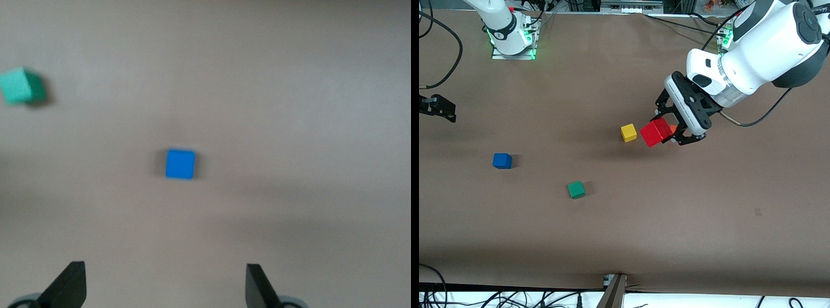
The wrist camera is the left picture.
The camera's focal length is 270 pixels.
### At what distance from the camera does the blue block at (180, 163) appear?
Looks like 49.2 centimeters.

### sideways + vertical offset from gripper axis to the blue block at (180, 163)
You'd go 0.3 centimeters right and 3.4 centimeters up.

